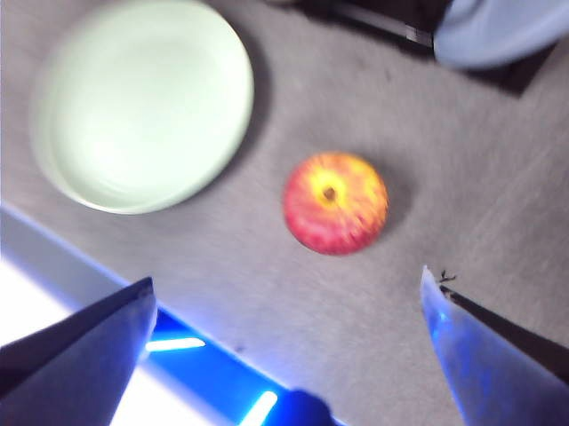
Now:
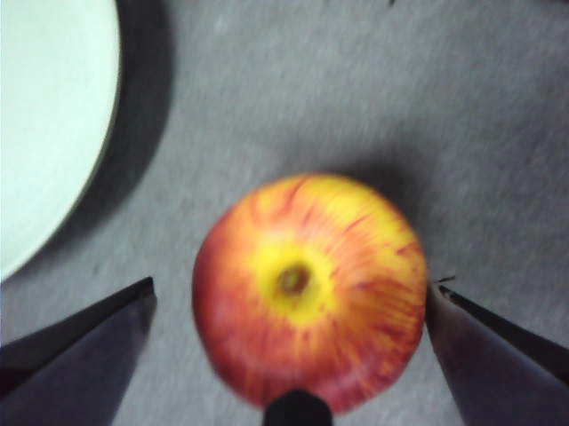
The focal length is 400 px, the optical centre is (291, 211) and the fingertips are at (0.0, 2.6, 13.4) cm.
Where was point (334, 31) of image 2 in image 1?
[358, 91]
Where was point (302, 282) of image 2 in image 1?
[332, 194]
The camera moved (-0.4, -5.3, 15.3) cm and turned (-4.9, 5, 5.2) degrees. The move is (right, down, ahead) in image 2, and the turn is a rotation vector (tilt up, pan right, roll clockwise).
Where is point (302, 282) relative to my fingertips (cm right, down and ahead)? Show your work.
Same point in image 1: (332, 194)
Lens distortion: small
Corrected for the turn = (332, 194) rotated by (4.9, -5, -5.2) degrees = (294, 158)
Disparity in y = 158 - 282 = -124 px
Pixels from centre = 158 - 211 = -53 px
Depth = (focal length * move down - pixels from centre * move ahead) / disparity = (400 * (-5.3) - (-53) * 15.3) / (-124) = (-2120 - (-810.9)) / (-124) = -1309.1 / (-124) = 10.6 cm
Right of the camera = (x - centre x) * depth / focal length = (302 - 291) * 10.6 / 400 = 0.3 cm
Down from the camera = (y - centre y) * depth / focal length = (282 - 211) * 10.6 / 400 = 1.9 cm
From the fingertips = (right, down, depth) - fingertips = (0.3, 1.9, 10.6) - (0.0, 2.6, 13.4) = (0.3, -0.7, -2.8) cm
Would closing now pinch that exact spot? maybe
